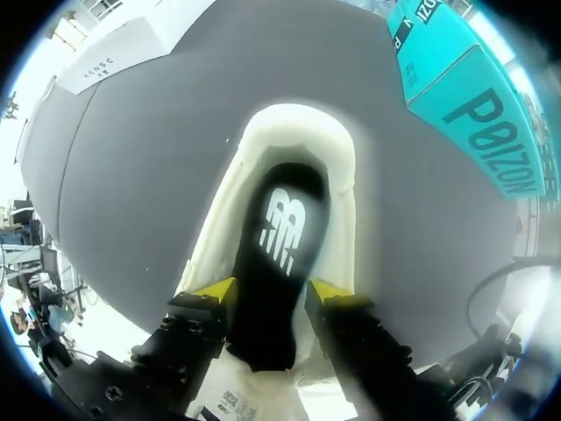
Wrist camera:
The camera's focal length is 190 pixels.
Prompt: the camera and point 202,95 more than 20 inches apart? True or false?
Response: False

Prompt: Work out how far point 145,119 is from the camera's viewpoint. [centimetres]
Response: 17.7 centimetres

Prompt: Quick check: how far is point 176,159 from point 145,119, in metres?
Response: 0.091 metres

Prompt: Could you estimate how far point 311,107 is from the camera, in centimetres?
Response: 17.3 centimetres

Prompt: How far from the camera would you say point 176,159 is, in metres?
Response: 0.175 metres

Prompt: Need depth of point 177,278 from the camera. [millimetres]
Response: 176 millimetres

